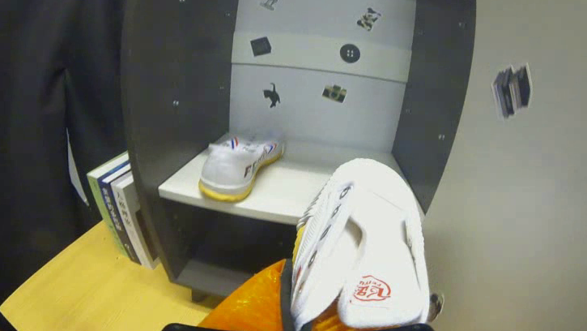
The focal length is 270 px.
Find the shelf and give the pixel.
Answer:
[283,191]

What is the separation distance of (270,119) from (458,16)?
0.415m

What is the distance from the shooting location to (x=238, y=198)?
297mm

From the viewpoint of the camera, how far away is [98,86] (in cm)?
62.2

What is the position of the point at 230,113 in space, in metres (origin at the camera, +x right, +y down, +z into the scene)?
(-0.136, -0.126, 0.549)

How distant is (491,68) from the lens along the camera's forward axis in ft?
0.572

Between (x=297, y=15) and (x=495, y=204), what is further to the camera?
(x=297, y=15)

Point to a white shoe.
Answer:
[360,244]

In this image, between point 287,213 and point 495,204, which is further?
point 287,213

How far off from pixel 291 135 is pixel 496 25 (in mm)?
446

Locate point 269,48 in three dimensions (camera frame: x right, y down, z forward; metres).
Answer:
(-0.049, -0.262, 0.472)

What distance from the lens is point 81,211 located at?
76.8 cm

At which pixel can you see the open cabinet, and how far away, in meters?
(166, 58), 0.275 meters

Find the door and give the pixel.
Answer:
(546,179)

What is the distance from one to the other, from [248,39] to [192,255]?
1.574ft

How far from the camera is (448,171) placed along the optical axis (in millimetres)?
256

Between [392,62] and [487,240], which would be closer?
[487,240]

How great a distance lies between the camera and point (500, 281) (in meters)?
0.132

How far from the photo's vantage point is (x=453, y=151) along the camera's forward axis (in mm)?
250

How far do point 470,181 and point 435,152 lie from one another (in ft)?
0.330

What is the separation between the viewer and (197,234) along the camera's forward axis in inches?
17.44
